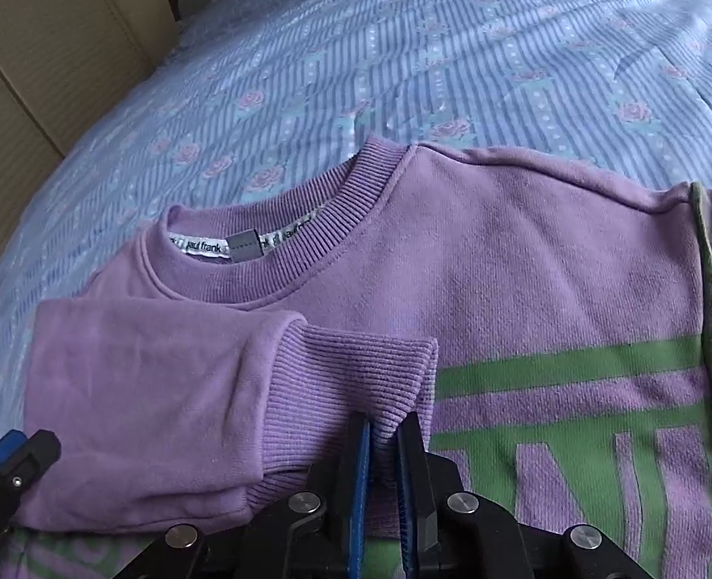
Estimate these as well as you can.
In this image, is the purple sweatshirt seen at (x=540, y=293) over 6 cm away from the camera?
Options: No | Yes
Yes
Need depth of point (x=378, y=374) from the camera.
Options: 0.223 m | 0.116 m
0.116 m
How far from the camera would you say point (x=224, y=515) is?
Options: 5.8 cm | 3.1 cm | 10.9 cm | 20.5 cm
10.9 cm
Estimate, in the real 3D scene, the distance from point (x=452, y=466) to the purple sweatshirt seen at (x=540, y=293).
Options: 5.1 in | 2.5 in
2.5 in
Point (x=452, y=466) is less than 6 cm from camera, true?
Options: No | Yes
No
